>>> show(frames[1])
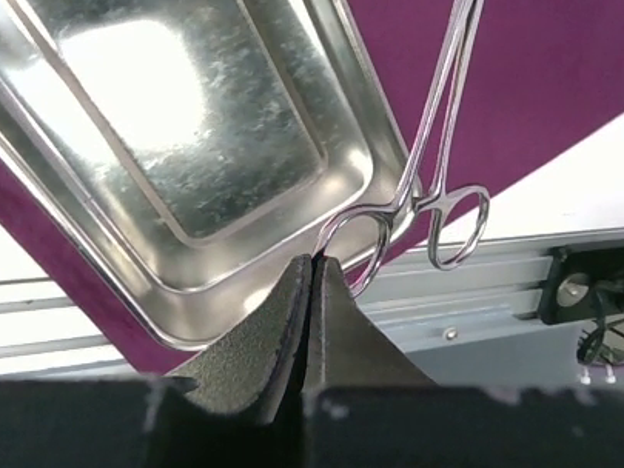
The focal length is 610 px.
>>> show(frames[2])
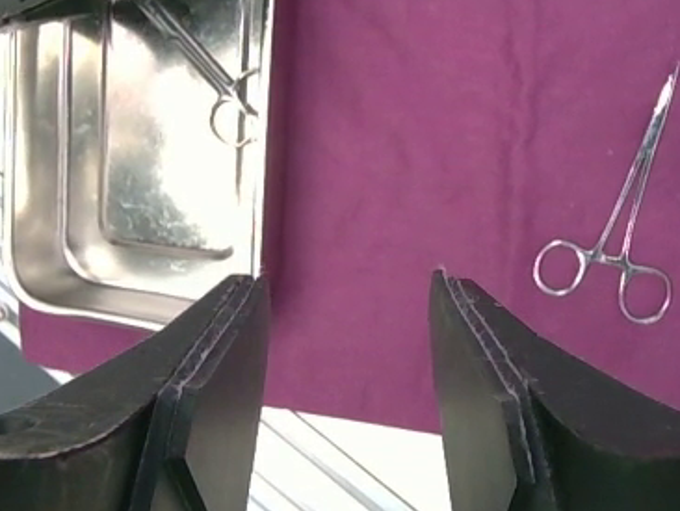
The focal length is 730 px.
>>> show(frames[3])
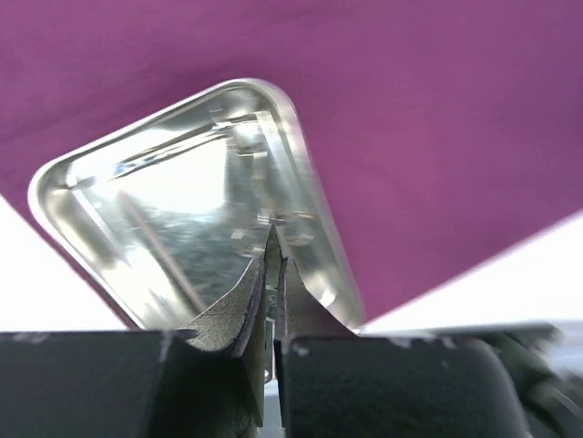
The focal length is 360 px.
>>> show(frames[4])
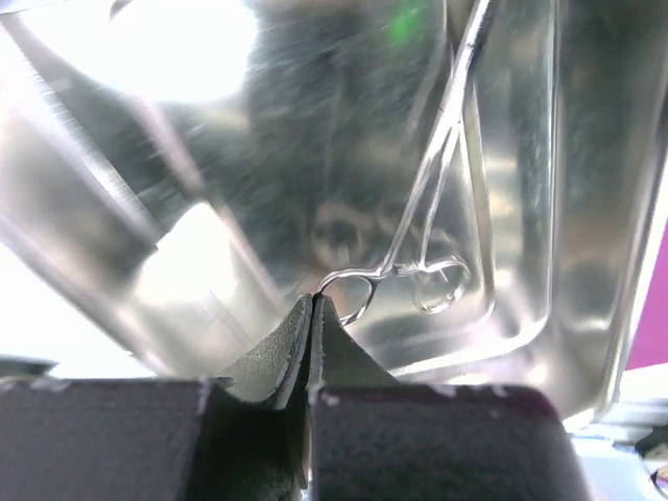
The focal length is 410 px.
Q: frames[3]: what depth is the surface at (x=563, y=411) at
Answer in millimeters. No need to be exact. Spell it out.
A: Three hundred sixty-six millimetres.
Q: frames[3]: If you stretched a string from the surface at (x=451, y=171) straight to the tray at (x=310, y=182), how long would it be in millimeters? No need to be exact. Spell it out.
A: One hundred thirty-six millimetres.
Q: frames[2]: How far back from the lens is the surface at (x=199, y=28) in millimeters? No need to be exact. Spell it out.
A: Four hundred millimetres.
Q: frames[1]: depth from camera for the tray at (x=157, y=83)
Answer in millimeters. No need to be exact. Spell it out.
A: Two hundred ninety-four millimetres.
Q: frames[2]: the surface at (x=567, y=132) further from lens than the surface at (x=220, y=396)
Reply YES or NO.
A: YES.
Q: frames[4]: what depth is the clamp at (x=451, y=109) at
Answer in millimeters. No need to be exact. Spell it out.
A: One hundred twenty-four millimetres.
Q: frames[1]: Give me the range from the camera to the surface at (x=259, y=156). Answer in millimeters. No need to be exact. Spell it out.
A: Three hundred thirty millimetres.
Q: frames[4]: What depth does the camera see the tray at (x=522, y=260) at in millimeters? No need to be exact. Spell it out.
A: One hundred sixty-eight millimetres.
